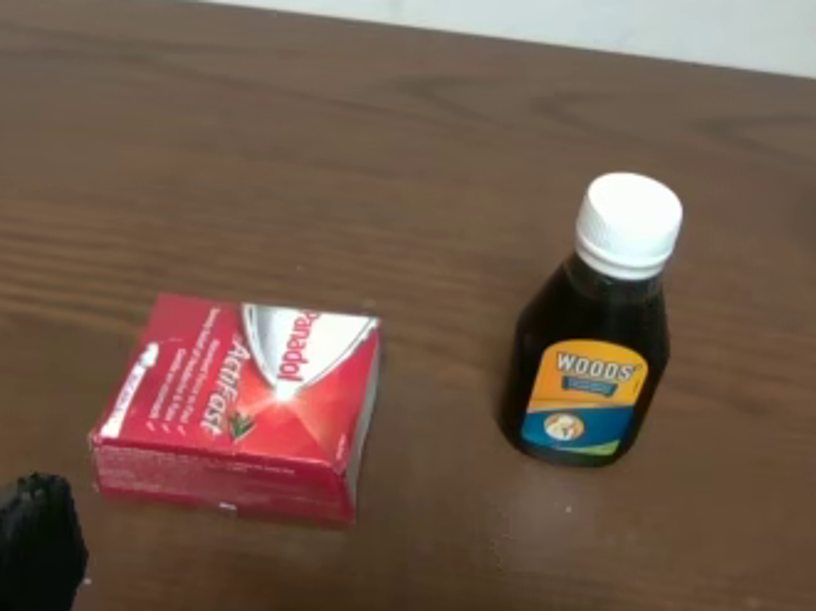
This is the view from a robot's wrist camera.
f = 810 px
Query: If the red box at (233, 421) is the target, which direction of camera turn would worsen the aim, right or left?
Result: Right
Query: Should a stitched panorama frame go on the right or left edge to reveal more space on the bottle at (592, 347)'s side of the gripper?
Result: Right
Query: Would the bottle at (592, 347) be on the left or right hand side of a person looking over the camera's shoulder?
Result: Right
